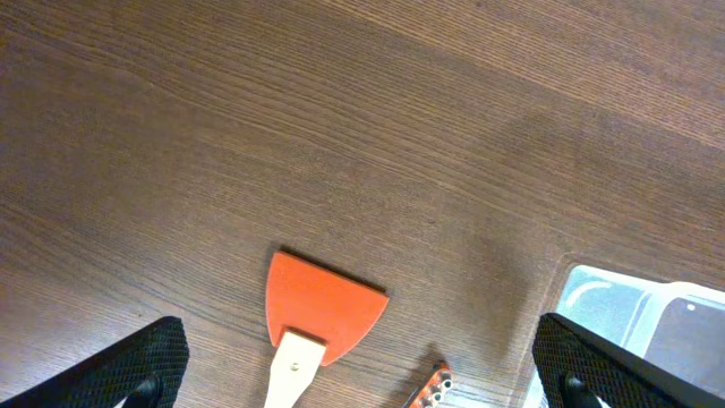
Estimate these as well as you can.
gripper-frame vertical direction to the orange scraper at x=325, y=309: Down.
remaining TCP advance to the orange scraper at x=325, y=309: 155 millimeters.
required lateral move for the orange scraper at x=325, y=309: Left.
